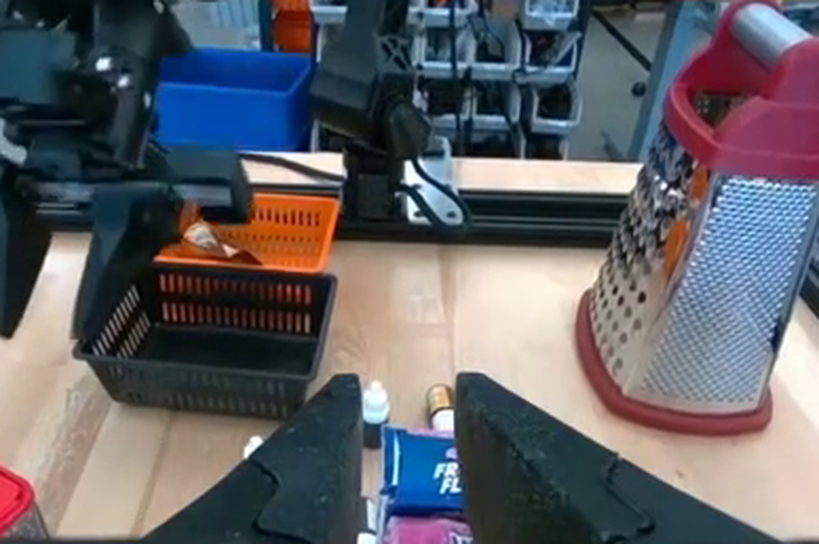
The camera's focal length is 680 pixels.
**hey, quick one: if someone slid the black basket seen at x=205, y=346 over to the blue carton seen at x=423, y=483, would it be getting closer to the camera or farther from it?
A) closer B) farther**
A

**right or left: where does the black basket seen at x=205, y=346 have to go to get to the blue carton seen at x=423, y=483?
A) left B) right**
B

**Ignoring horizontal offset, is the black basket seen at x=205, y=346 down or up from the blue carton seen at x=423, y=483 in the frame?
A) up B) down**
A

